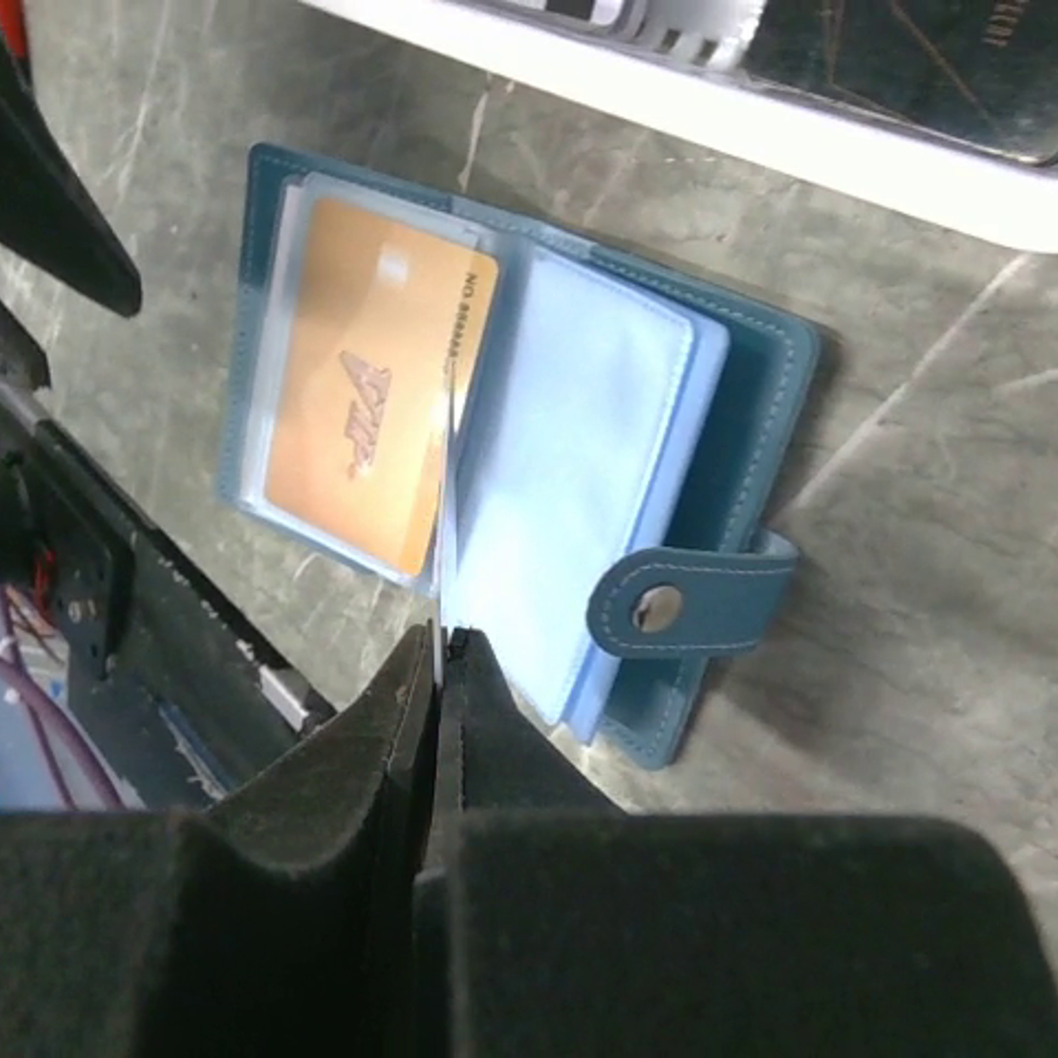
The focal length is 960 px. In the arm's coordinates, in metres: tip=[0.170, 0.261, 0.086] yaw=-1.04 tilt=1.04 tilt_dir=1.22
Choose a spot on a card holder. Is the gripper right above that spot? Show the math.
Card holder: pixel (682, 605)
Spot straight below the gripper: (724, 579)
Error right in the image ≈ 0.010 m (as if seen from straight overhead; perspective puts the point's pixel left of the landing spot)
Error up in the image ≈ 0.001 m
Image right, in the arm's axes = (cos(yaw), sin(yaw)) = (cos(-1.04), sin(-1.04)) = (0.506, -0.862)
Image up, in the arm's axes = (-sin(yaw), cos(yaw)) = (0.862, 0.506)
Move = error right · image right + error up · image up = 0.010 · (0.506, -0.862) + 0.001 · (0.862, 0.506) = (0.006, -0.008) m
Goal = tip + move = (0.170, 0.261) + (0.006, -0.008) = (0.176, 0.253) m
Distance to move = √(0.006² + (-0.008)²) = 0.010 m
Lined up (within 0.02 m)? 0.010 < 0.02, so yes
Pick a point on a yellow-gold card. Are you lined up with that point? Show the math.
Yellow-gold card: pixel (397, 287)
Spot straight below the gripper: (724, 579)
Error right in the image ≈ -0.078 m
Error up in the image ≈ 0.064 m
Image right, in the arm's axes = (cos(yaw), sin(yaw)) = (cos(-1.04), sin(-1.04)) = (0.506, -0.862)
Image up, in the arm's axes = (-sin(yaw), cos(yaw)) = (0.862, 0.506)
Move = error right · image right + error up · image up = -0.078 · (0.506, -0.862) + 0.064 · (0.862, 0.506) = (0.016, 0.100) m
Goal = tip + move = (0.170, 0.261) + (0.016, 0.100) = (0.186, 0.361) m
Distance to move = √(0.016² + 0.100²) = 0.101 m
Lined up (within 0.02 m)? 0.101 ≥ 0.02, so no
